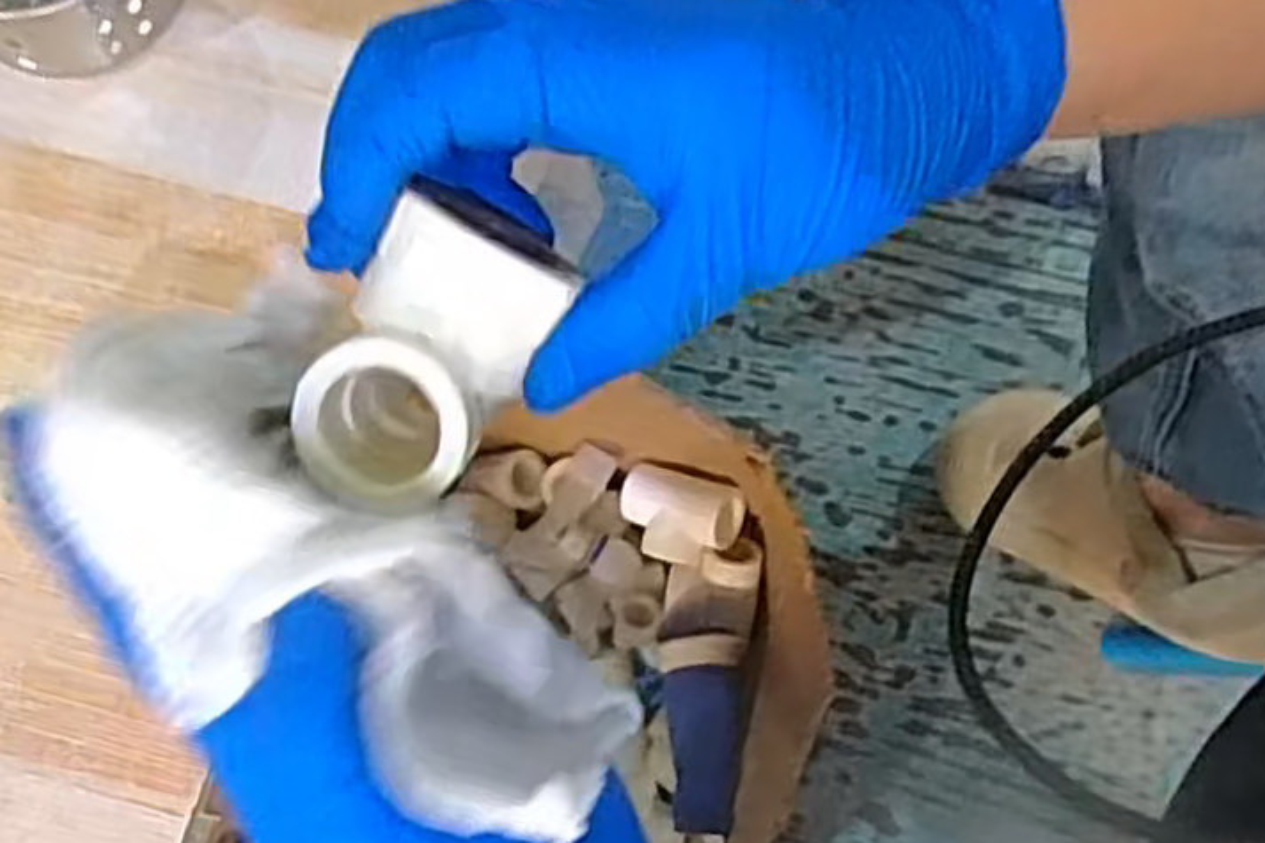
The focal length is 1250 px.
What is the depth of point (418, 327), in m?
0.229
